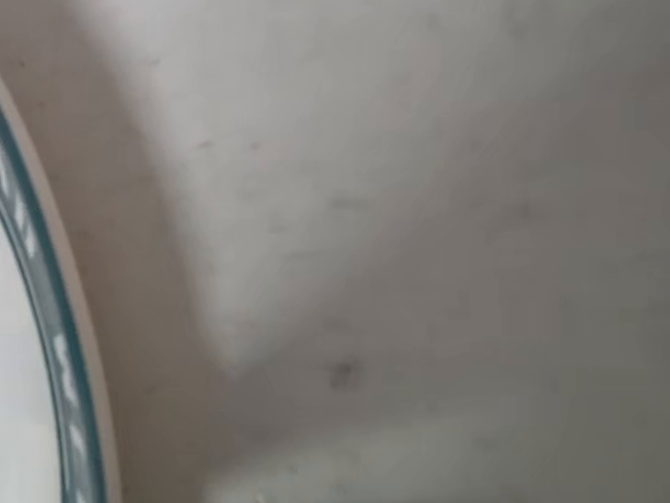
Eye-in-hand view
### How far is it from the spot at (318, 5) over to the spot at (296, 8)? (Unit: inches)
0.1

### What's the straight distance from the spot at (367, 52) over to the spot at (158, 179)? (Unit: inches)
1.2

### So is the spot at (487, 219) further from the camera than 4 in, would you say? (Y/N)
N

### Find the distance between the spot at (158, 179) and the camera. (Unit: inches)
3.2

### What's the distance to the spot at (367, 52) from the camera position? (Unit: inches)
2.6

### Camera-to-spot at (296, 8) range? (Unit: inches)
2.7

